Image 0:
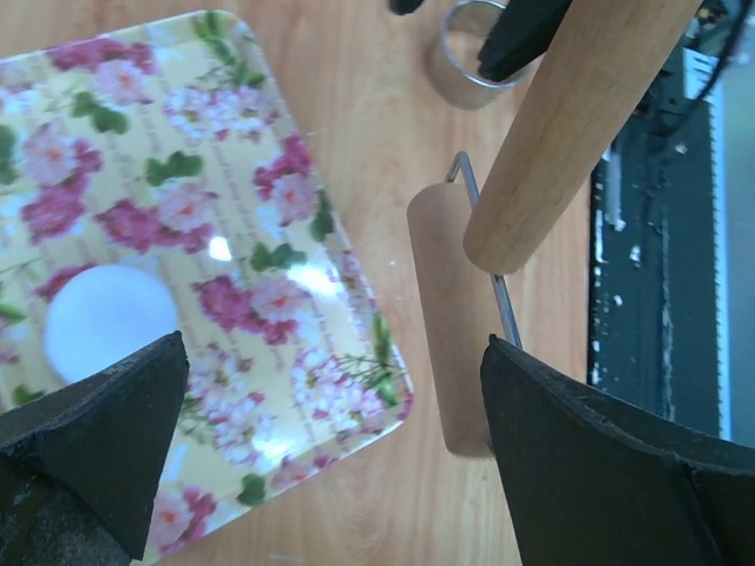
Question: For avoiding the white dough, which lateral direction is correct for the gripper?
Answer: Right.

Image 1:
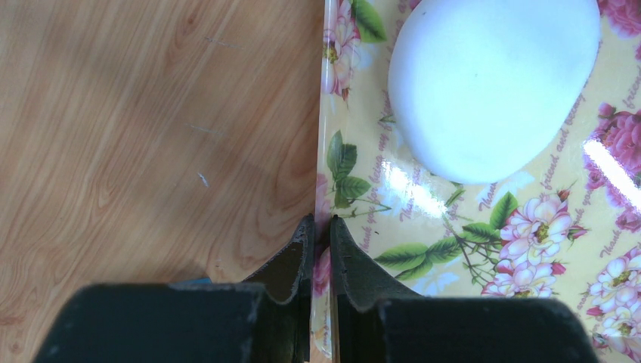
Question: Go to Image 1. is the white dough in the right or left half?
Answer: Right.

